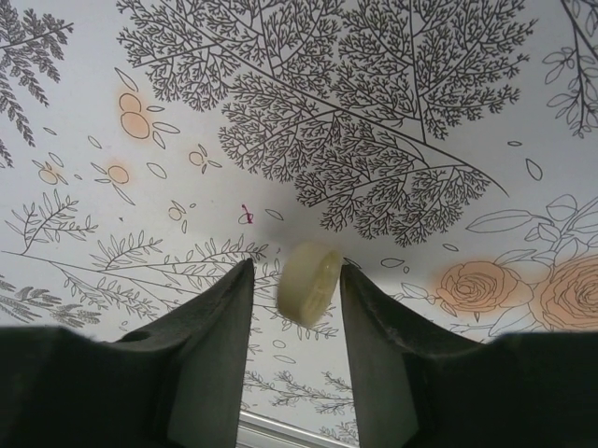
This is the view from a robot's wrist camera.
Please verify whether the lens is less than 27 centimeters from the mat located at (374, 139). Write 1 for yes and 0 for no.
1

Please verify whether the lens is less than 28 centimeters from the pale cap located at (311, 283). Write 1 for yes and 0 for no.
1

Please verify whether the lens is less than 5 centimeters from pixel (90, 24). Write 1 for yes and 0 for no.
0

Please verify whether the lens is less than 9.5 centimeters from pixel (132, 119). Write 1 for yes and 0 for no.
0

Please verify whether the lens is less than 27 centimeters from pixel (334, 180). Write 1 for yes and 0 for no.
1

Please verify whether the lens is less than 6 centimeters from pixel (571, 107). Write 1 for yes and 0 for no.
0

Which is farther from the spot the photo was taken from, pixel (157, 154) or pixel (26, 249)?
Pixel (26, 249) is more distant.

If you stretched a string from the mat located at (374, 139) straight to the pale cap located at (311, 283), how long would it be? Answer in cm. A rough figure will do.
~6 centimeters

